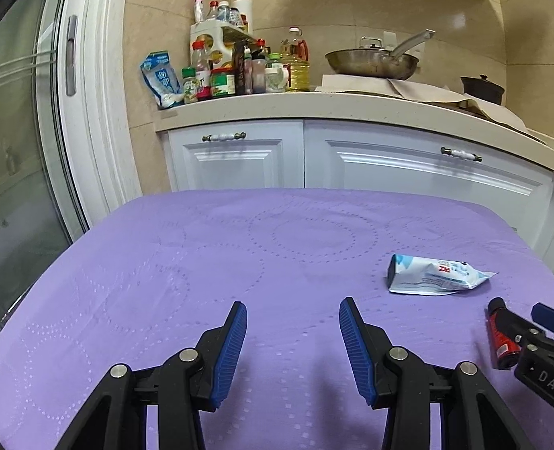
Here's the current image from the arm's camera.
Is it the case that the spot at (324, 110) lies farther from the camera than the spot at (215, 444)?
Answer: Yep.
Is it the case that the spot at (373, 342) lies farther from the camera than the spot at (160, 178)?
Answer: Nope.
Is it the case that the spot at (301, 230) lies farther from the camera than the spot at (465, 125)?
Answer: Nope.
How far into the scene is the spot at (434, 373), counting from the camera? Report lengths in meters. Roughly is fine.
Answer: 0.06
What's the as-the-crow-flies distance from the spot at (373, 342) to the spot at (434, 373)? Report lengths in meters. Roughly is fine.
Answer: 0.03
Estimate the true distance between the spot at (324, 110) and the spot at (301, 230). Report lengths in meters. Roughly is fine.
Answer: 0.34
